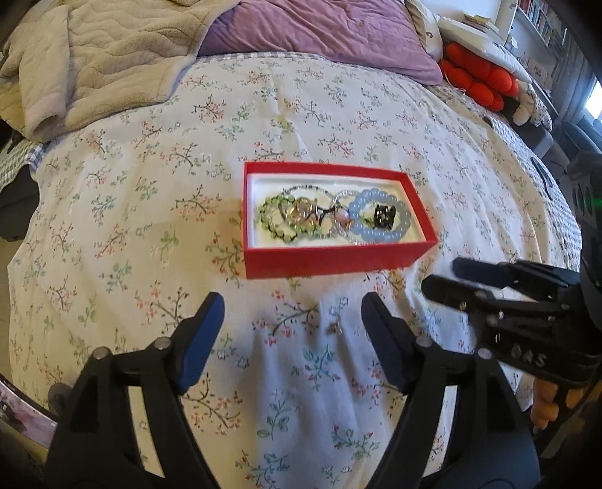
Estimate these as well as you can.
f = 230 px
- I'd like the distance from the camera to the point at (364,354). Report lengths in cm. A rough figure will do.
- It's 18 cm away.
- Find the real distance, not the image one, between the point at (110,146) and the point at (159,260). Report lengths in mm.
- Somewhere around 273 mm.
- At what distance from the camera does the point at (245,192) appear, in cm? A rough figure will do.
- Approximately 19 cm.
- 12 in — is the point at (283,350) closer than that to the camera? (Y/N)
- Y
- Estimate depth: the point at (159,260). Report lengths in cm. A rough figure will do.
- 20 cm, roughly.
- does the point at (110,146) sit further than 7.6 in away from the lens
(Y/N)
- Y
